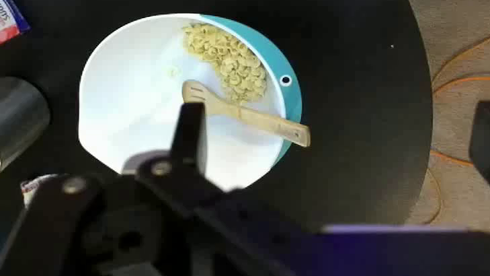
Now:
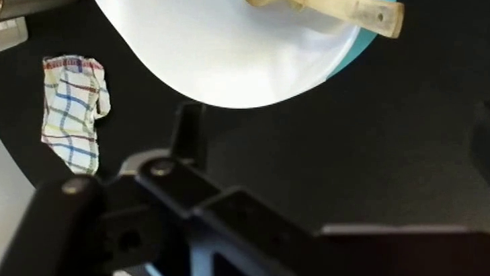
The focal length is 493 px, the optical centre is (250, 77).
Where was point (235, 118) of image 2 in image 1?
hidden
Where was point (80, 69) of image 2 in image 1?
hidden
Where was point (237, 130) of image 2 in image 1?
hidden
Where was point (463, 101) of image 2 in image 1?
[352, 143]
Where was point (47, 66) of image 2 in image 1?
[25, 191]
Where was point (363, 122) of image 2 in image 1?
[292, 171]
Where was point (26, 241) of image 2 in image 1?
on the gripper
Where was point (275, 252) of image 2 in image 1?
on the gripper
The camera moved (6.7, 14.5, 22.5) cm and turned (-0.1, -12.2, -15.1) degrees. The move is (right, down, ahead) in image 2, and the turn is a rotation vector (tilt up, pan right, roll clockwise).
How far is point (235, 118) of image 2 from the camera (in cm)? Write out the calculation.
Match in image 1: hidden, so can't triangulate
Estimated depth ≈ 70.0 cm
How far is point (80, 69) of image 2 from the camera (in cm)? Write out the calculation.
Match in image 1: hidden, so can't triangulate
Estimated depth ≈ 81.2 cm
